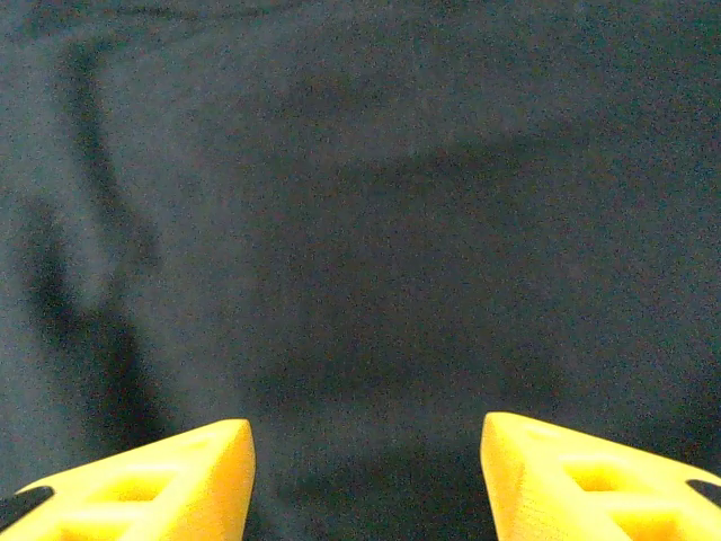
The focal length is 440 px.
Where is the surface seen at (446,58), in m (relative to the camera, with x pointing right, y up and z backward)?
(0.022, 0.056, -0.114)

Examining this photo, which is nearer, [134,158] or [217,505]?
[217,505]

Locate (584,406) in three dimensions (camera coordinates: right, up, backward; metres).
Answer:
(0.056, -0.034, -0.111)

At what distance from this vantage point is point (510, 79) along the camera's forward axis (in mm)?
112

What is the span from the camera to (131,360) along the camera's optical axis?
0.411 ft

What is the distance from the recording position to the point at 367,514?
118 mm

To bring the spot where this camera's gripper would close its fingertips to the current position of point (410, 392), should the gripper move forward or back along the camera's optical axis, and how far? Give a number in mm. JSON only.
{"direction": "forward", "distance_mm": 23}

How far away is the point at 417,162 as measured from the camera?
0.12m

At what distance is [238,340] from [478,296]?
6.6 centimetres

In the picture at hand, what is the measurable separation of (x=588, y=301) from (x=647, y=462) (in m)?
0.05

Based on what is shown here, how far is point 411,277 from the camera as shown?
0.381ft

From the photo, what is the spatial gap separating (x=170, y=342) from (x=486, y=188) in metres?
0.10

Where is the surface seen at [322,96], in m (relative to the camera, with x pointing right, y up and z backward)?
(-0.011, 0.047, -0.119)

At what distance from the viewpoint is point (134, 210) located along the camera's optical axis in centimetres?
12.6

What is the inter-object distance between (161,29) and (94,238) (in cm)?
6.3

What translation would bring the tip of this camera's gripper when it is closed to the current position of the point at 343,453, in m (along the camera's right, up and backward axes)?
(-0.006, -0.014, -0.026)

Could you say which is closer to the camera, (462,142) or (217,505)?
(217,505)

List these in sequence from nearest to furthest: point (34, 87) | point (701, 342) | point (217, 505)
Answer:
point (217, 505), point (701, 342), point (34, 87)

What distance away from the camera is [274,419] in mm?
121

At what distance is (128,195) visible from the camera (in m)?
0.13

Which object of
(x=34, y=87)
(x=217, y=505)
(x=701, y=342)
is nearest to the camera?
(x=217, y=505)

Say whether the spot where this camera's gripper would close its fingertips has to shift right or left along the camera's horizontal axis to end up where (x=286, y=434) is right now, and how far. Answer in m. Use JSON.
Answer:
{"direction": "left", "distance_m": 0.022}

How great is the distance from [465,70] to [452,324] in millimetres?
66

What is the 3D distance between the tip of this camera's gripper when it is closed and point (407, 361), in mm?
28

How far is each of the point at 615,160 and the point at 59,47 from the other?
0.16m

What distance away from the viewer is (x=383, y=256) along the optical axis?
117mm
